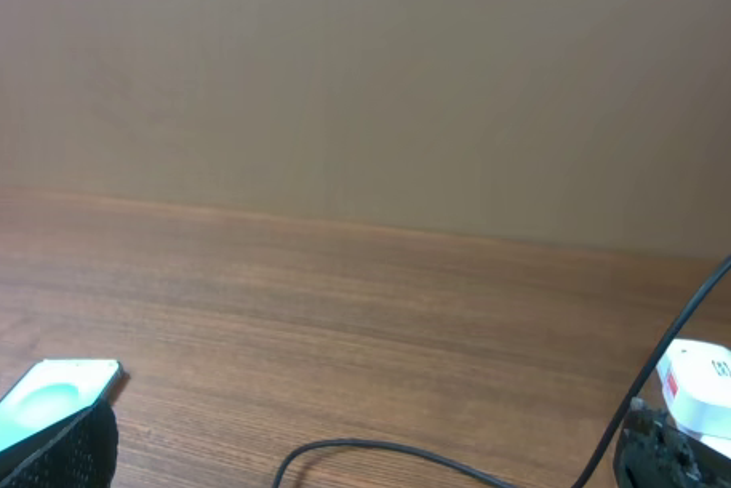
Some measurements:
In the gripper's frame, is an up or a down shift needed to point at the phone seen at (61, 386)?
Down
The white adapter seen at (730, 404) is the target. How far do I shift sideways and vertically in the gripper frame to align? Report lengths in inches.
Right by 8.2 in, then down by 5.3 in
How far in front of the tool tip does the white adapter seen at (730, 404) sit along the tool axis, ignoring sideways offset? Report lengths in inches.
6.3 in
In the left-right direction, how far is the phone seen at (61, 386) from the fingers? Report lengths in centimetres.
Left by 21.7 cm
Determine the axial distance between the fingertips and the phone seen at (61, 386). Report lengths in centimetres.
21.5 cm
